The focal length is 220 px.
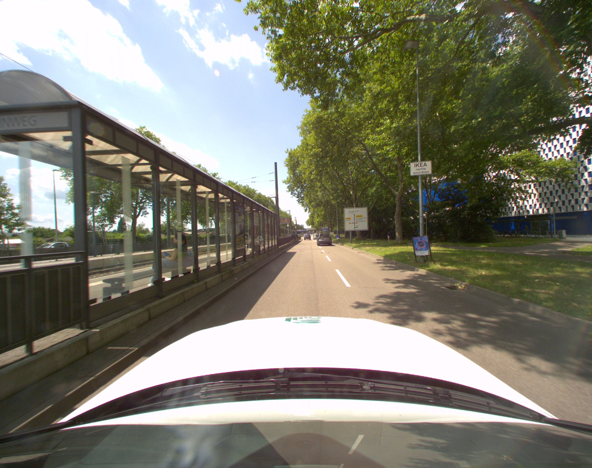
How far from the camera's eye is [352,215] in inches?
1224

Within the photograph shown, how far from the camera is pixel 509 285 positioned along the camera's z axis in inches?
216

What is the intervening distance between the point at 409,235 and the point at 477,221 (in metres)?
21.9

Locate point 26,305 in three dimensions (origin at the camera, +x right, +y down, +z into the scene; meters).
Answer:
(-2.70, 0.71, 2.19)

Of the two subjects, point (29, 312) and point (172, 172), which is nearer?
point (29, 312)

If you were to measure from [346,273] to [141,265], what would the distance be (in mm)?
11909

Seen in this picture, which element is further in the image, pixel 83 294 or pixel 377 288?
pixel 377 288

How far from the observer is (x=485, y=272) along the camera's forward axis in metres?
6.91

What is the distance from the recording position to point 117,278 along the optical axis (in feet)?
11.8

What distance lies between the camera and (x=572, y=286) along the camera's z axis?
507 cm

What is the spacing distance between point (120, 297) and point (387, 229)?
5320 centimetres

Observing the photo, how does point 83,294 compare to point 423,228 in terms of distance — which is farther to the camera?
point 423,228

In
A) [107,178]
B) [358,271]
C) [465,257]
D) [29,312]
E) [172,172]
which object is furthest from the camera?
[465,257]

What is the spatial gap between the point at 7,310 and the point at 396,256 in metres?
12.6

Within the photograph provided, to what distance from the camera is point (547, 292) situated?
4.80 metres

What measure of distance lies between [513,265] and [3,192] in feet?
134

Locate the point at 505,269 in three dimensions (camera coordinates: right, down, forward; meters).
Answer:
(6.62, 1.16, 7.14)

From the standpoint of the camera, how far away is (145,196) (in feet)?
110

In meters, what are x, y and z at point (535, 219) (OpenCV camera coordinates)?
(29.18, -1.63, 27.50)

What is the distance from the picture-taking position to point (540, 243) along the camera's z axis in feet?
67.8

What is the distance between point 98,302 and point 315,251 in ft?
57.4

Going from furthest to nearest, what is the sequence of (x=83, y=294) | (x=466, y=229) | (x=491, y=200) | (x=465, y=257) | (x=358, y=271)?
(x=466, y=229)
(x=491, y=200)
(x=465, y=257)
(x=358, y=271)
(x=83, y=294)

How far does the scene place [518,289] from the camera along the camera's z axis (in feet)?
16.9
